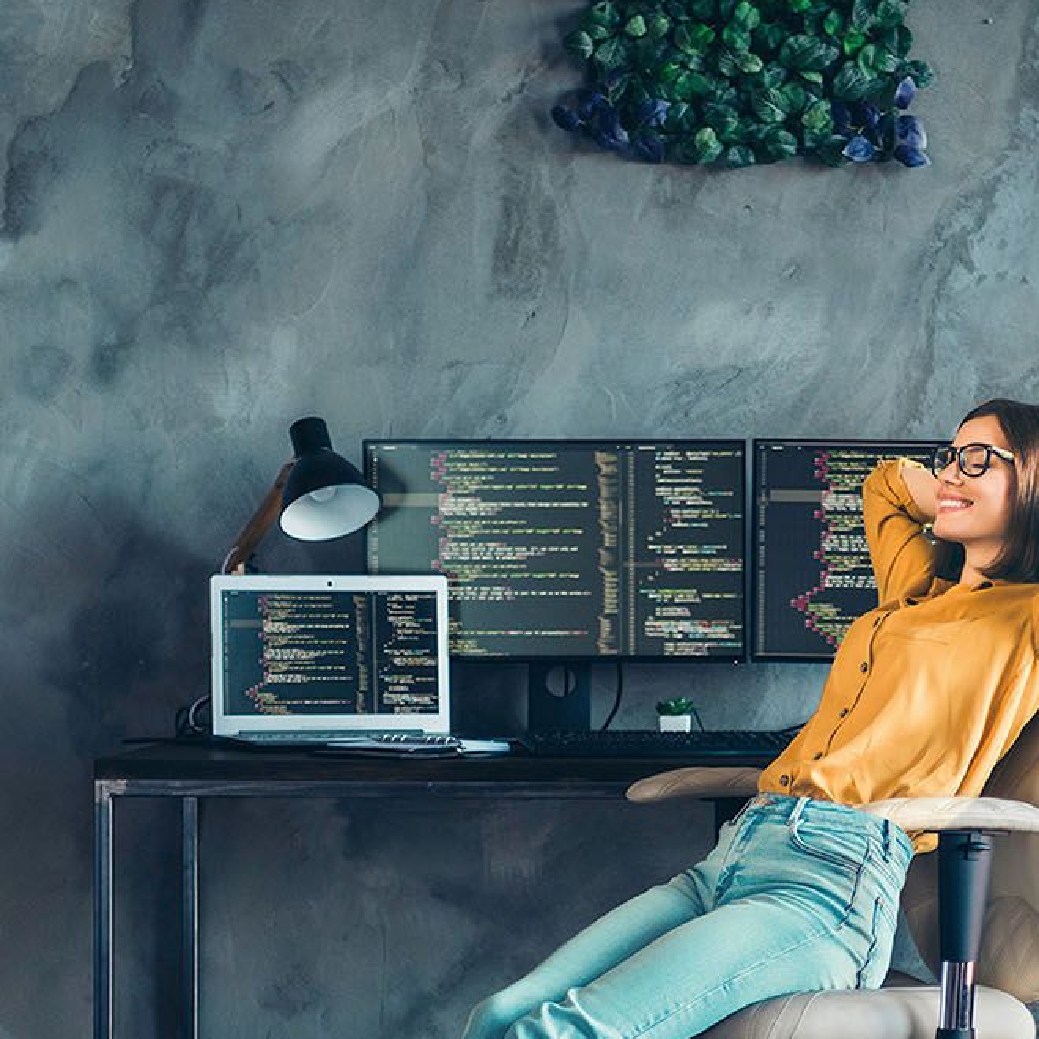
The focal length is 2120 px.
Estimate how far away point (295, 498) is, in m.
3.531
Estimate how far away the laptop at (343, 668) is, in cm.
350.8
